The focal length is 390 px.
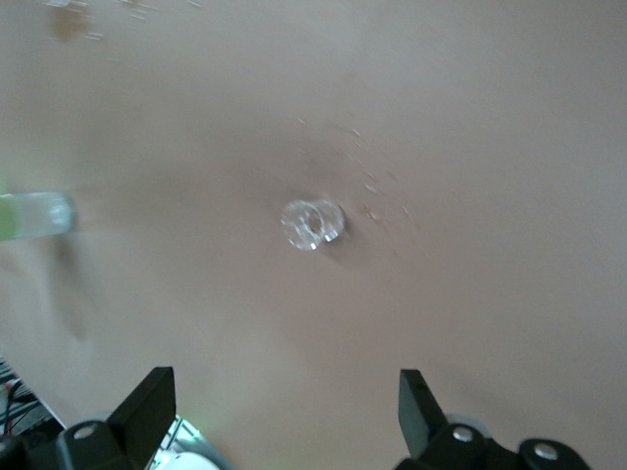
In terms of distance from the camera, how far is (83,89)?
1.937 feet

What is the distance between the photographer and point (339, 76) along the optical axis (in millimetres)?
407

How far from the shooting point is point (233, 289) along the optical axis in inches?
20.38

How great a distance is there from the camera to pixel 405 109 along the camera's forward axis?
38.3 cm

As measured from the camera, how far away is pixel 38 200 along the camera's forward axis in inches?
24.10

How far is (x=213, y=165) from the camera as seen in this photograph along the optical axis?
1.641 feet

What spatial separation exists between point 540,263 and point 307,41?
0.328 metres

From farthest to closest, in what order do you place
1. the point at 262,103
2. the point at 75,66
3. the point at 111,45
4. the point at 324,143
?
the point at 75,66
the point at 111,45
the point at 262,103
the point at 324,143

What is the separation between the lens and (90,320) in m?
0.673

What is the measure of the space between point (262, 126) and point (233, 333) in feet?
0.918

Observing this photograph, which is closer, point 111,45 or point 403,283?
point 403,283

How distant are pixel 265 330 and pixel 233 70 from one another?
329mm

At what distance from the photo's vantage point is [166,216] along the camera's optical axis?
55.3cm

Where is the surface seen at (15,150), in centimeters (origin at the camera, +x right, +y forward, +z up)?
(-54.3, 69.7, 15.4)

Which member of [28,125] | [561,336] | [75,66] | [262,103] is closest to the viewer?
[561,336]

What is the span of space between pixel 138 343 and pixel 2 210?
0.281m

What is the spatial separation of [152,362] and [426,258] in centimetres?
47.3

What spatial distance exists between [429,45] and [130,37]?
16.21 inches

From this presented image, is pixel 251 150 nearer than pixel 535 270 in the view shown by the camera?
No

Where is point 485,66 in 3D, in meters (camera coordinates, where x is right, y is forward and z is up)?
(0.156, 0.345, 0.152)

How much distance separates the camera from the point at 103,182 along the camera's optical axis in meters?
0.603

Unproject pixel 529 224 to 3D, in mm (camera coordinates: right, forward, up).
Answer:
(198, 349, 10)

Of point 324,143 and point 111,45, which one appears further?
point 111,45
